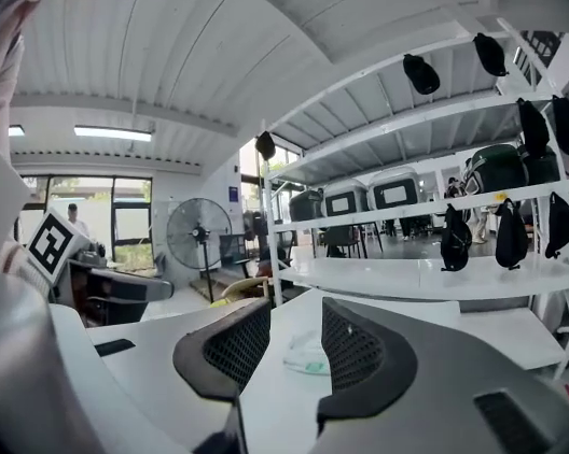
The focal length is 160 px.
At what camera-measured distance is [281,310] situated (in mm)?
634

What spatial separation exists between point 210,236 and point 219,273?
2.197 m

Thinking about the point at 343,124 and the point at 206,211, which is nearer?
the point at 343,124

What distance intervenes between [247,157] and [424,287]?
5.560 metres

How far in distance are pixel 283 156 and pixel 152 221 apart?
4.961 metres

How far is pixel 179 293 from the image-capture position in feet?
8.954

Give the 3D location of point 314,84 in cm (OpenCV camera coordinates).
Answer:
(33.5, -173.5, 155.3)

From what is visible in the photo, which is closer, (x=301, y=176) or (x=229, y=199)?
(x=301, y=176)

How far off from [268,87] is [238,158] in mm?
3410

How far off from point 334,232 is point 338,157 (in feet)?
4.727

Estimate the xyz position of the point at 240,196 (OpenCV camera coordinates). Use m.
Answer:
(-1.340, -0.934, 4.851)

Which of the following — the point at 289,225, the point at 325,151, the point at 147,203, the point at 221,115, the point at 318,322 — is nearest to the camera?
the point at 318,322

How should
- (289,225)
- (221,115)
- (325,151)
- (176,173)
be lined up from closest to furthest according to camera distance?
(325,151) → (289,225) → (221,115) → (176,173)

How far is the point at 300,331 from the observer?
18.49 inches

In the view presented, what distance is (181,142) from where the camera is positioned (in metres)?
2.786

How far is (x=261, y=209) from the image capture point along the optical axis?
17.440 ft

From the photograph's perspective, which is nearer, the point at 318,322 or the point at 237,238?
the point at 318,322

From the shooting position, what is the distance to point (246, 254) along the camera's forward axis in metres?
4.563

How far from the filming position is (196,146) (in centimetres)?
307.3

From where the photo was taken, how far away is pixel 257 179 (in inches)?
210.90

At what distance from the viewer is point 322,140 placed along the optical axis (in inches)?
59.65

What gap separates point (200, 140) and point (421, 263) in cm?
385.1

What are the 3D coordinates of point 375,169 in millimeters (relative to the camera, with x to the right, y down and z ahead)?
(770, -490, 1210)
